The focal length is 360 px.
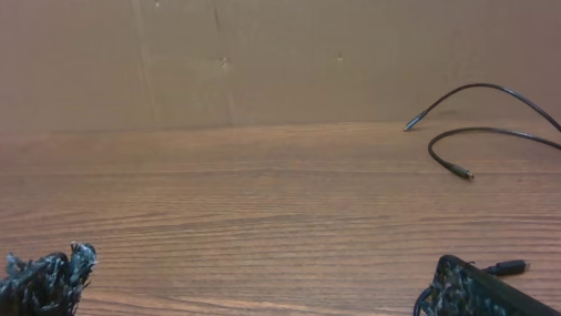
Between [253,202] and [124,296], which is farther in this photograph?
[253,202]

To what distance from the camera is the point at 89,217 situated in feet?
1.422

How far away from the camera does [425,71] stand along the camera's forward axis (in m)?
0.567

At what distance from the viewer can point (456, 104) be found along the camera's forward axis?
58.4 cm

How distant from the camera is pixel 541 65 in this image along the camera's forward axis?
544 millimetres

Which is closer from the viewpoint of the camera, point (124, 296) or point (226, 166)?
point (124, 296)

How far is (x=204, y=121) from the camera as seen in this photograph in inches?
25.59

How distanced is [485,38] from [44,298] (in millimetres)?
615

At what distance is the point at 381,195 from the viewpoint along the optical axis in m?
0.430

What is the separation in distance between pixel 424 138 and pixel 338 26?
0.213 meters

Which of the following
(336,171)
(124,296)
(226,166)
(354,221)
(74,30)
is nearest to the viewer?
(124,296)

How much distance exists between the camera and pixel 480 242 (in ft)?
1.158

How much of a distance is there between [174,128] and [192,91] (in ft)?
0.275

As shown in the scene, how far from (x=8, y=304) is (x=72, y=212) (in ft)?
1.438

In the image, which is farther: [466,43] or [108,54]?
[108,54]

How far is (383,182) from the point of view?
17.92 inches

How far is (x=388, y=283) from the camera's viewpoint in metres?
0.320

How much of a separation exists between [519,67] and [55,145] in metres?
0.784

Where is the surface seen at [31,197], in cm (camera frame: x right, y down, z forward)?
(-34.8, 5.6, 48.3)

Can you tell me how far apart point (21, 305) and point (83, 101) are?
2.255 ft

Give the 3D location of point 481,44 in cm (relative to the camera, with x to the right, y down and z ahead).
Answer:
(29.8, -16.9, 54.1)

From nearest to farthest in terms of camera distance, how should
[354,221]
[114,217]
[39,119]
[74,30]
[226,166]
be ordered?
[354,221] < [114,217] < [226,166] < [74,30] < [39,119]

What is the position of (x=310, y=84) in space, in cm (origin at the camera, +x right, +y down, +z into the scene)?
(5.0, -12.2, 59.8)
